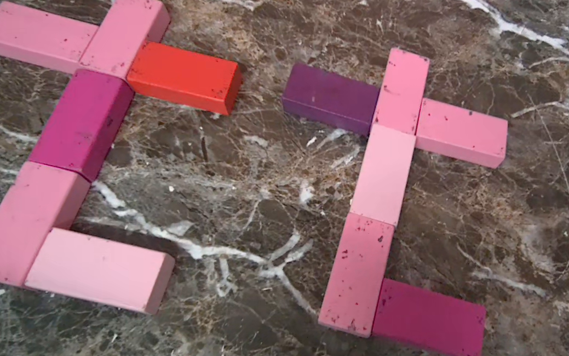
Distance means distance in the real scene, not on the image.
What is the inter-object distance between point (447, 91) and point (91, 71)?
230 millimetres

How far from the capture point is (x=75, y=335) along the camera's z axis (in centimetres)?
21.4

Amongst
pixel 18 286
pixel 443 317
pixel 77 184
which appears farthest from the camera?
pixel 77 184

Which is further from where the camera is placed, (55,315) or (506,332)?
(55,315)

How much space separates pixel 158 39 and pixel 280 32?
3.19 inches

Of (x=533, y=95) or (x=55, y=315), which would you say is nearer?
(x=55, y=315)

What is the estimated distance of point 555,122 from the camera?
0.240 meters

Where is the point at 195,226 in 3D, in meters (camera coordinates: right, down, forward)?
(-0.049, 0.028, 0.232)

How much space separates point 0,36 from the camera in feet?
0.911

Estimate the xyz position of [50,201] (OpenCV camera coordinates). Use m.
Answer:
(-0.120, 0.013, 0.230)

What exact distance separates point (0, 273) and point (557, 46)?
1.272 feet

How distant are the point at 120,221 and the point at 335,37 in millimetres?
183

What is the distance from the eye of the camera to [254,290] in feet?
0.700

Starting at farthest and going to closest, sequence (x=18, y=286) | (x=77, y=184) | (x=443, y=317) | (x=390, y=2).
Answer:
(x=390, y=2) → (x=77, y=184) → (x=18, y=286) → (x=443, y=317)

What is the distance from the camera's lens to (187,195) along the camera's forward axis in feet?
0.788

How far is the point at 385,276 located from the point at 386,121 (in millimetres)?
92

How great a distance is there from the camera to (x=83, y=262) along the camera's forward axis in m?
0.215

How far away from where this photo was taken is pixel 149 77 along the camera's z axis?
25.9 cm

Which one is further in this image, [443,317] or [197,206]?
[197,206]

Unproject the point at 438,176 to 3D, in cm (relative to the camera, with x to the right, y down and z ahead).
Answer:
(10.3, -0.1, 23.1)

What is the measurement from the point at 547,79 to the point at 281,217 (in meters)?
0.225

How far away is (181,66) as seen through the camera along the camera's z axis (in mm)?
260

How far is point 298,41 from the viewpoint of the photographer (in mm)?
282
